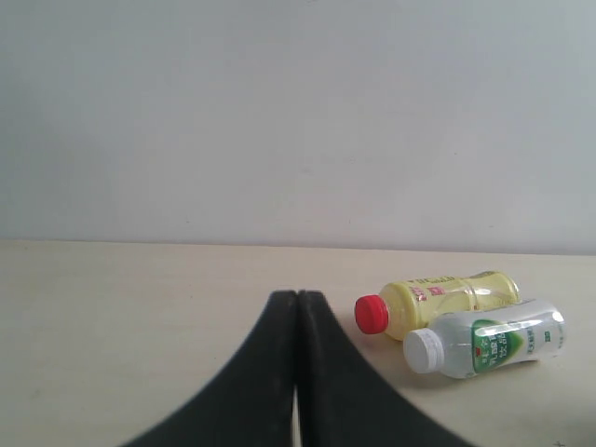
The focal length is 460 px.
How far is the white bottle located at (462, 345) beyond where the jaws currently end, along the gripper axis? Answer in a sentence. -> The approach-axis offset between the TCP and the white bottle located at (462, 345) is 26.0 centimeters.
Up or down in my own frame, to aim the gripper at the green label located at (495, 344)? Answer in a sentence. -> In the gripper's frame, pointing straight at the green label located at (495, 344) requires the gripper to move down.
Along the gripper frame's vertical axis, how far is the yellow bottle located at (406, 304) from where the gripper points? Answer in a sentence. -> The TCP, moving up or down in the end effector's frame to center on the yellow bottle located at (406, 304), needs to go 20.1 centimeters down.
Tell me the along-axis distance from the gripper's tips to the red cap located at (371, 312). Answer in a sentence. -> The forward distance from the fingertips along the approach axis to the red cap located at (371, 312) is 31.8 centimeters.
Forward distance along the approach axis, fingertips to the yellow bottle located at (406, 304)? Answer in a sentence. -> Only counting the approach direction, the yellow bottle located at (406, 304) is forward of the fingertip plane by 31.9 centimeters.
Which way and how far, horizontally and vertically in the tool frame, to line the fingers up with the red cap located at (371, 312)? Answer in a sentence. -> The alignment correction needed for the red cap located at (371, 312) in the tool frame is 7.8 centimeters to the right and 21.0 centimeters down.
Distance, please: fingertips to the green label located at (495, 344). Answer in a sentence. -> The distance from the fingertips to the green label located at (495, 344) is 39.2 centimeters.
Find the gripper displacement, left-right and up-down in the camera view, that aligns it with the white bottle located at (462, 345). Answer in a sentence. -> In the wrist camera view, aligning the jaws with the white bottle located at (462, 345) takes a move of 15.5 centimeters to the right and 20.7 centimeters down.
